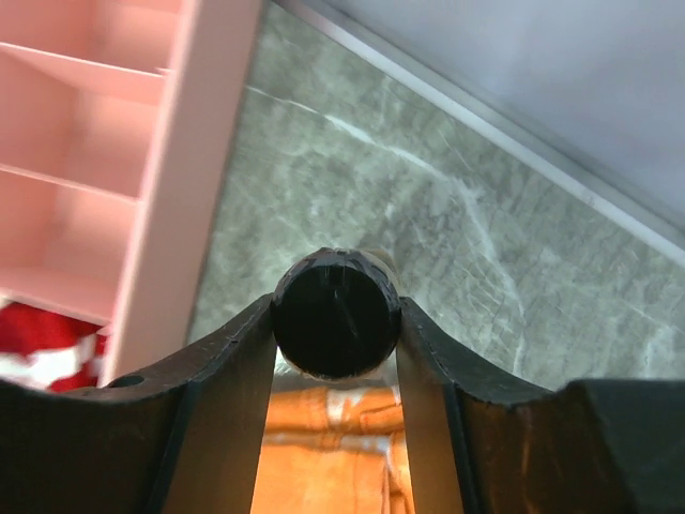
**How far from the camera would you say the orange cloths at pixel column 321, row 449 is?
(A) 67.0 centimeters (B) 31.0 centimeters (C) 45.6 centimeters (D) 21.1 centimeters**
(D)

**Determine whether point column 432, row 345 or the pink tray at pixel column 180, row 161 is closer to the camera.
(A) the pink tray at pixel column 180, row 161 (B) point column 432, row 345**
(B)

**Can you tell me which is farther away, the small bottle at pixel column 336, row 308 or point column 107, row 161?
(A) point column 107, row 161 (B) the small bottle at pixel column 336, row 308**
(A)

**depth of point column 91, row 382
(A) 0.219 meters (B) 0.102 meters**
(A)

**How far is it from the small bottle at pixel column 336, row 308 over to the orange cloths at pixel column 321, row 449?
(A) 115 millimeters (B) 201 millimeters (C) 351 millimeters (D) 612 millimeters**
(A)

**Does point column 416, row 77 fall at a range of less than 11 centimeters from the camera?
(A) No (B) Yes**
(A)

